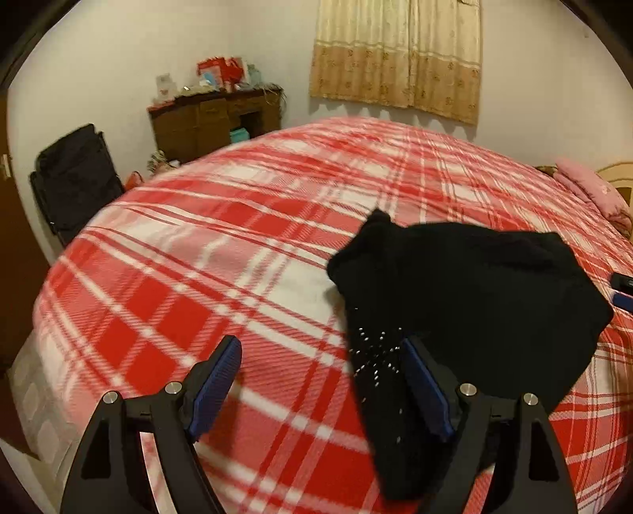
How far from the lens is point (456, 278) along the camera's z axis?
0.140 m

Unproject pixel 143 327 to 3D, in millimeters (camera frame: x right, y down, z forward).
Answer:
(-115, 35, 127)

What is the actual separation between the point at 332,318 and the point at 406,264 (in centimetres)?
5.8

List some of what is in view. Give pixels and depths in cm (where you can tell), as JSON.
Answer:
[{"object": "brown dresser", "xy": [214, 119], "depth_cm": 131.3}, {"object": "red-and-white plaid bedspread", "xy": [206, 277], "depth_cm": 16.0}, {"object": "pink pillow", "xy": [594, 194]}, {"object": "black pants", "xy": [467, 285], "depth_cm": 13.8}, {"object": "dark suitcase", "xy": [75, 178]}, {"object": "beige curtain", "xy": [396, 51]}]

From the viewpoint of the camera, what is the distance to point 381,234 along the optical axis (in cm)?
15.1

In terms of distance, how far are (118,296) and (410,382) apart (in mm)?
201

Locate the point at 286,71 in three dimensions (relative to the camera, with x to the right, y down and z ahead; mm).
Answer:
(-313, -1971, 1748)

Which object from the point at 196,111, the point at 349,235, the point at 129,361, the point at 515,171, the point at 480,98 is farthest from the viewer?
the point at 480,98

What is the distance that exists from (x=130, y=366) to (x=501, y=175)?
856 mm

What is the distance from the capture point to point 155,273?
156mm

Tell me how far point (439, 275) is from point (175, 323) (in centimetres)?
17.0

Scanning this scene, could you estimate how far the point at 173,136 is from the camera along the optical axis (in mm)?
1312

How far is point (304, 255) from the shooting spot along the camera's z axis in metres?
0.186

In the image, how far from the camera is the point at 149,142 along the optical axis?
4.325 feet

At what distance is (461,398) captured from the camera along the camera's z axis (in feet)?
0.214

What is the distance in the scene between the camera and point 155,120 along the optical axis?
123.8 centimetres

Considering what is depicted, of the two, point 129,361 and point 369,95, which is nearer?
point 129,361

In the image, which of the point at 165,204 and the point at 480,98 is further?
the point at 480,98
